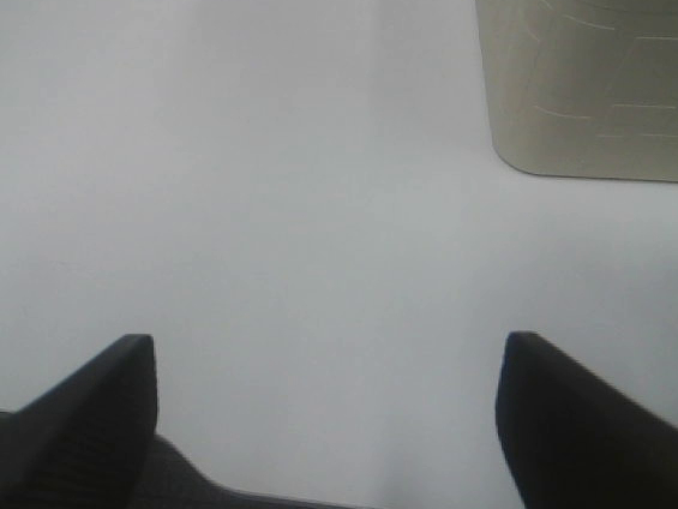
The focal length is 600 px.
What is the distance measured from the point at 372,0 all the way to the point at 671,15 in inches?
10.83

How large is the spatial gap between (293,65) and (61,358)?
27.5cm

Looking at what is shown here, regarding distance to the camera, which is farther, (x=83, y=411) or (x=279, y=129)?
(x=279, y=129)

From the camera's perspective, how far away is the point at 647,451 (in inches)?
3.11

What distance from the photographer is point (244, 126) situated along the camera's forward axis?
0.442m

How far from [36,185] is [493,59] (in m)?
0.333

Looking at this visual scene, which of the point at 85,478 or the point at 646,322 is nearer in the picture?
the point at 85,478

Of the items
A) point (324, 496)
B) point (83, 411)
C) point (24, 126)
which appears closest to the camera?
point (83, 411)

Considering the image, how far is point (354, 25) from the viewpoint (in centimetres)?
50.0

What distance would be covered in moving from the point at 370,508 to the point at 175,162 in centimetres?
25.8

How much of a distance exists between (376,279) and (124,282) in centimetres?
15.8

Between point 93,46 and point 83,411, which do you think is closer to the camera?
point 83,411

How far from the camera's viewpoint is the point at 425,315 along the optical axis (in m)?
0.373

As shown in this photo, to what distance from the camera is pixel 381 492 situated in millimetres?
323

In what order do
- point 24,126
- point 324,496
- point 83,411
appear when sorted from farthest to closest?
point 24,126
point 324,496
point 83,411

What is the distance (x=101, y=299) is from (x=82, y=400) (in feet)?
0.987

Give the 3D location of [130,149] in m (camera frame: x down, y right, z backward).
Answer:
(-0.076, -0.150, -0.428)

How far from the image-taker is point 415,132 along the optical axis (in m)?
0.445

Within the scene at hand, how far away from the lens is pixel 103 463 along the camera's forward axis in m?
0.096

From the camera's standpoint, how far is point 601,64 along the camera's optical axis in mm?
334

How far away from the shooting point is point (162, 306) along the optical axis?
369mm

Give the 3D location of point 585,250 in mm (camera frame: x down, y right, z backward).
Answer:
(-3, 161, -399)

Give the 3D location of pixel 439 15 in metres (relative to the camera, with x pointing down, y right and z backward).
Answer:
(-0.206, 0.087, -0.511)
